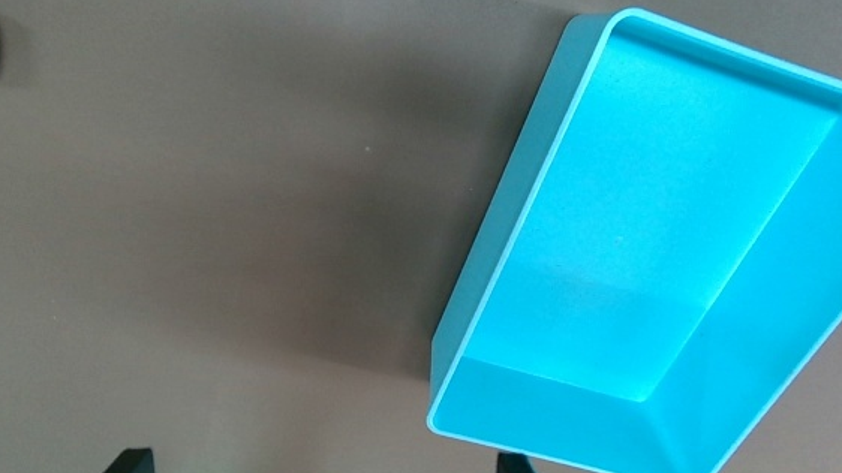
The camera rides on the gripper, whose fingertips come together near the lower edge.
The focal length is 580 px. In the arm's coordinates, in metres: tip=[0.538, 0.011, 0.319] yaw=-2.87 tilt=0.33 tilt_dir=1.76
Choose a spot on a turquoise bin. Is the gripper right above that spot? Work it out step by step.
Turquoise bin: pixel (561, 412)
Where the gripper would land: (362, 158)
Gap right in the image ≈ 0.173 m
Gap up in the image ≈ -0.217 m
Image right, in the arm's axes = (cos(yaw), sin(yaw)) = (cos(-2.87), sin(-2.87)) = (-0.963, -0.268)
Image up, in the arm's axes = (-sin(yaw), cos(yaw)) = (0.268, -0.963)
Move = gap right · image right + gap up · image up = 0.173 · (-0.963, -0.268) + (-0.217) · (0.268, -0.963) = (-0.225, 0.163) m
Goal = tip + move = (0.538, 0.011) + (-0.225, 0.163) = (0.313, 0.174) m
Length of the move = √((-0.225)² + 0.163²) = 0.278 m
Lined up (within 0.02 m)? 0.278 ≥ 0.02, so no
